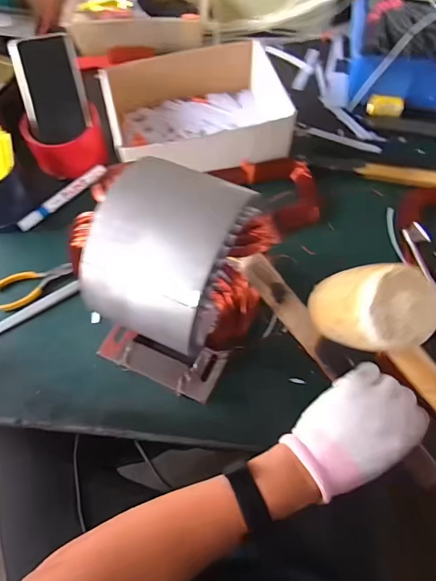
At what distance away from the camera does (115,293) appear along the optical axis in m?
0.318

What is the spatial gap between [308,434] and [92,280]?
0.818ft

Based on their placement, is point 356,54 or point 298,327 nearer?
point 298,327

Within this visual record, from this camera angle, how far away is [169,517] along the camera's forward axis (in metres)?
0.319

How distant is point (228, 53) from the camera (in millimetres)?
663

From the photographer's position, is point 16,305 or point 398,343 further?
point 16,305

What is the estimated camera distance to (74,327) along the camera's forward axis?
471mm

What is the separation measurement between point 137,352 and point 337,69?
62.8cm

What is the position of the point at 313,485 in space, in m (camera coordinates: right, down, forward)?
(0.087, 0.179, 0.354)

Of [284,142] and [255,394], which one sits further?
[284,142]

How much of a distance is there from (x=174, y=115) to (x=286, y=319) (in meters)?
0.420

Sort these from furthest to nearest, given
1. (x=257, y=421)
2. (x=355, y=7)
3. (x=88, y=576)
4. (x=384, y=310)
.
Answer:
(x=355, y=7) → (x=257, y=421) → (x=88, y=576) → (x=384, y=310)

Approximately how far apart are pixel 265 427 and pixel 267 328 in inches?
5.08

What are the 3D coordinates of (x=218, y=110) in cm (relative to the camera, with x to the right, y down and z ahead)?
(0.0, -28.6, 63.4)

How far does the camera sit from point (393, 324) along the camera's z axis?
23.9 cm

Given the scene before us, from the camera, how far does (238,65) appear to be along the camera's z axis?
0.671m

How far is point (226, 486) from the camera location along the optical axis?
0.342 meters

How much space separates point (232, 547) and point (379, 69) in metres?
0.639

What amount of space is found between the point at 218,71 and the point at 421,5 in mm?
315

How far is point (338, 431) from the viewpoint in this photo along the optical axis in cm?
36.2

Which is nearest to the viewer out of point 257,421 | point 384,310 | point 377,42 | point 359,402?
point 384,310

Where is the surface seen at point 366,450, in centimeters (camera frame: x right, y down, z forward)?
(13.2, 14.4, 34.8)

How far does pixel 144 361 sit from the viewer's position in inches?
16.85
